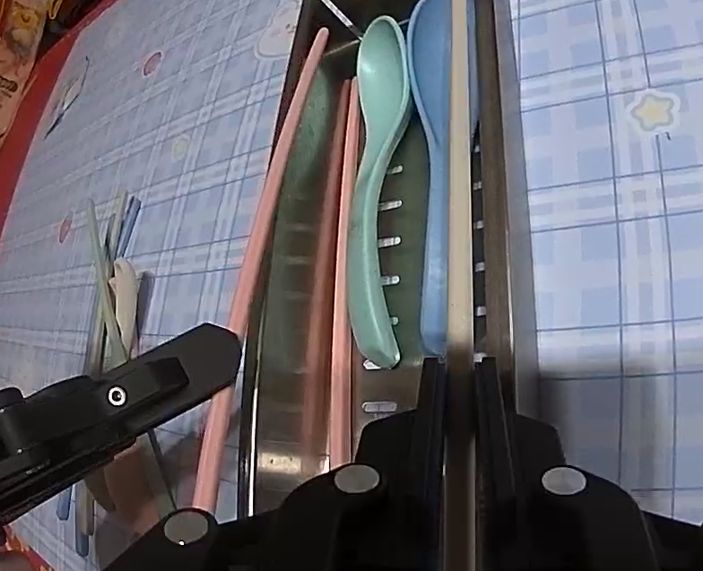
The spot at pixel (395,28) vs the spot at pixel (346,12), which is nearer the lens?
spot at pixel (395,28)
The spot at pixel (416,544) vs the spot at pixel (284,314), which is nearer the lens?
spot at pixel (416,544)
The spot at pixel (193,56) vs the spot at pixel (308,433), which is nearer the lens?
spot at pixel (308,433)
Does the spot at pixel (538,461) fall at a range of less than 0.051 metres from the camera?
no
